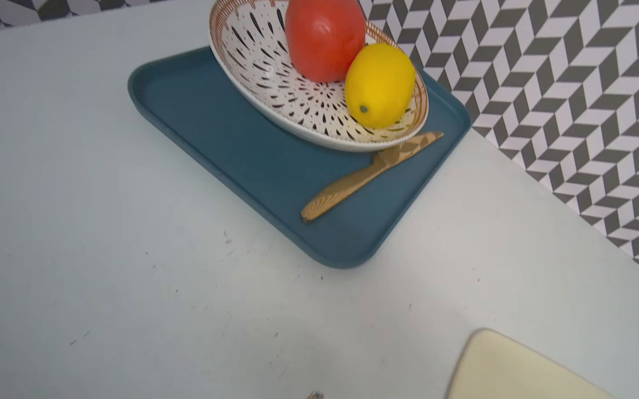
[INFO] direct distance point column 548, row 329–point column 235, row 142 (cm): 33.5
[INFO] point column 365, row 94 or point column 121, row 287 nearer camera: point column 121, row 287
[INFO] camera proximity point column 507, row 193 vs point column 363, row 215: point column 363, row 215
